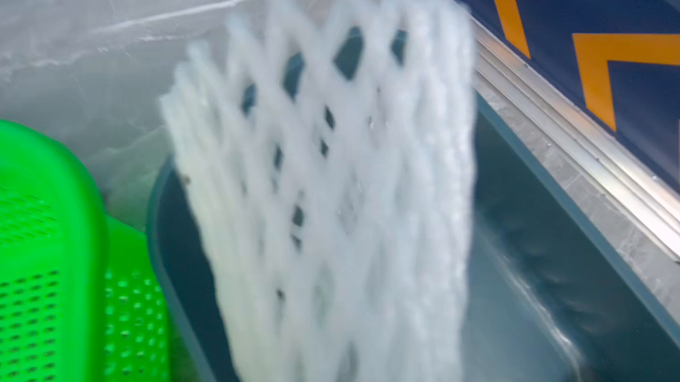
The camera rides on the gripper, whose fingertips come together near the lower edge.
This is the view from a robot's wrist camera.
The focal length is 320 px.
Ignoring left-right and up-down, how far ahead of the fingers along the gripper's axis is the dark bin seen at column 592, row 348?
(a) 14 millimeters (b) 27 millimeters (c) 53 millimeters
c
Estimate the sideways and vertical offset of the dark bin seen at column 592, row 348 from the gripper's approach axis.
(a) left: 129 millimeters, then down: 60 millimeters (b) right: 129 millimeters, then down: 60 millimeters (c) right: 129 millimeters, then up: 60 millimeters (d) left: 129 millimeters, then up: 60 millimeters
b
